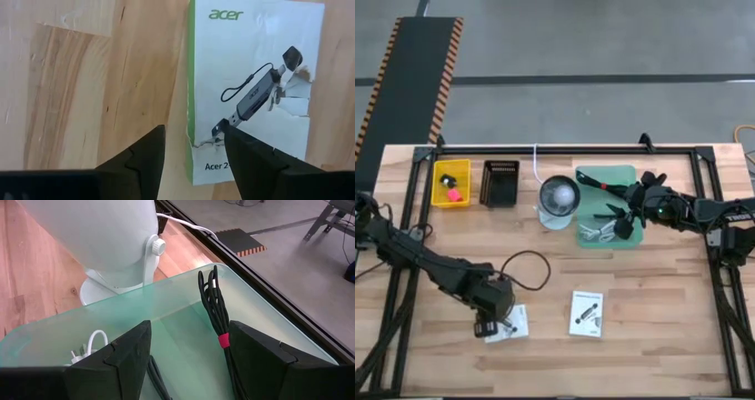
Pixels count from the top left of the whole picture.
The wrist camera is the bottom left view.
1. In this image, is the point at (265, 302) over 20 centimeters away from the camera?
yes
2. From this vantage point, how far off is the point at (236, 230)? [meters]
It's roughly 2.174 meters from the lens.
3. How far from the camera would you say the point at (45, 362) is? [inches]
7.7 inches.
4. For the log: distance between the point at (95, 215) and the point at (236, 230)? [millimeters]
Just about 2319 millimeters.
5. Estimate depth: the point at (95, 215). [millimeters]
I'd say 129 millimeters.
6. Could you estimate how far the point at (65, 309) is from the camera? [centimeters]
24.6 centimeters or so.
